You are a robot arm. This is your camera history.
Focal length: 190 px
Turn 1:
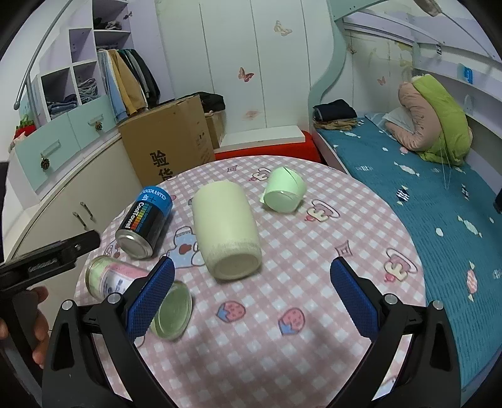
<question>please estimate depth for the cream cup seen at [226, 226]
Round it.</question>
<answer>approximately 0.20 metres</answer>
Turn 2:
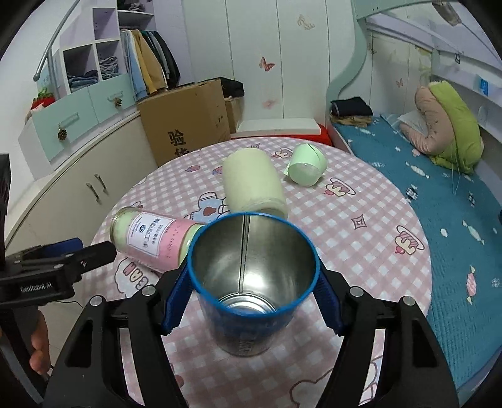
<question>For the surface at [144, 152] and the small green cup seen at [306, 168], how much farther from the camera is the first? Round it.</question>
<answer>approximately 0.75 metres</answer>
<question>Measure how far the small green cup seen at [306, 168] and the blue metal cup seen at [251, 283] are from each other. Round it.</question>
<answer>approximately 0.20 metres</answer>
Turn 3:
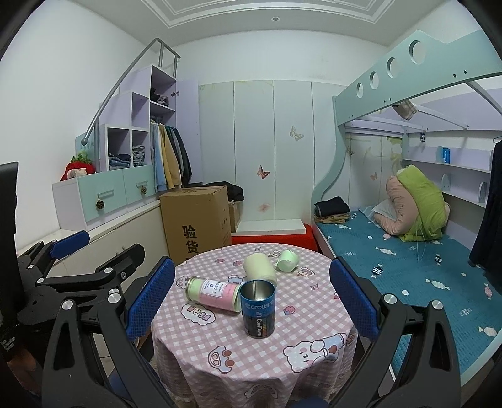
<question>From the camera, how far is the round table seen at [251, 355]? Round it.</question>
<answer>approximately 0.28 metres</answer>
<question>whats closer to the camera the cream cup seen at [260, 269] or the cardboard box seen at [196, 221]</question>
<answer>the cream cup</answer>
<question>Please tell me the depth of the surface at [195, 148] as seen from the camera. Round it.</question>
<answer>approximately 1.84 metres</answer>
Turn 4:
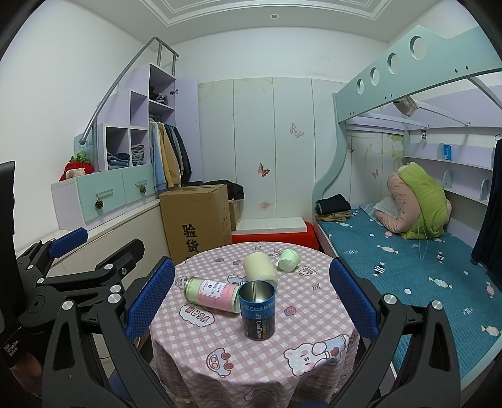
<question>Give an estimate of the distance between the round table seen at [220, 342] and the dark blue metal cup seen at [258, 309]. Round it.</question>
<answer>approximately 0.12 metres</answer>
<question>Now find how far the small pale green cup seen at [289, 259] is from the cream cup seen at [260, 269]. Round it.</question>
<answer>approximately 0.11 metres</answer>
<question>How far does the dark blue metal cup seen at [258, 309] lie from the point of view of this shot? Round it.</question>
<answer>approximately 0.29 metres</answer>
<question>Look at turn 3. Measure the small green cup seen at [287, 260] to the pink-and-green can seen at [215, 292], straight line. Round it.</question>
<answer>approximately 0.24 metres</answer>
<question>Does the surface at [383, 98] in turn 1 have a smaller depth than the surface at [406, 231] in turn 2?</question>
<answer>nope</answer>
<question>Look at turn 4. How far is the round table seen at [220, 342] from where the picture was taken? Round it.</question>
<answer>approximately 0.31 metres</answer>
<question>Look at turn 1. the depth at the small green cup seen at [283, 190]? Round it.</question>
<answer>approximately 0.26 metres</answer>
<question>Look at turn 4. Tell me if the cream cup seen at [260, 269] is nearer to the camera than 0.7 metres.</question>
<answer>yep</answer>
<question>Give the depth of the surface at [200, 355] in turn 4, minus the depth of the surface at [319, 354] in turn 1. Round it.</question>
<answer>0.14 metres</answer>
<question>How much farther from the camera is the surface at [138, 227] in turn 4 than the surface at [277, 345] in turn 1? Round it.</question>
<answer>0.92 metres</answer>
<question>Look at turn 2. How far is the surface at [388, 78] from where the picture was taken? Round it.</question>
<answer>approximately 1.10 metres</answer>
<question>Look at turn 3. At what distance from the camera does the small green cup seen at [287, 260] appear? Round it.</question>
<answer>approximately 0.55 metres</answer>
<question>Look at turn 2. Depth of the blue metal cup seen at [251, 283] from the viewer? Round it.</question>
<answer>approximately 0.14 metres</answer>
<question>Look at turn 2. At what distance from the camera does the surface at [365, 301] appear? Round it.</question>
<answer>approximately 0.06 metres</answer>
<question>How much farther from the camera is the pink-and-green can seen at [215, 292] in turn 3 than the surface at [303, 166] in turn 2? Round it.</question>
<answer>0.11 metres</answer>
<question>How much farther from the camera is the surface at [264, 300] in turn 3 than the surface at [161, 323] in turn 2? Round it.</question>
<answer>0.24 metres</answer>
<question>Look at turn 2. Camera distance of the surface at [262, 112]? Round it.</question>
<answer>approximately 1.55 metres</answer>
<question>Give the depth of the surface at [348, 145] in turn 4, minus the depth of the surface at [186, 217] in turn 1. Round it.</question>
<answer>1.41 metres</answer>
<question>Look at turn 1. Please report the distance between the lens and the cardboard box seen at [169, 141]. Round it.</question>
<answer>approximately 0.93 metres</answer>
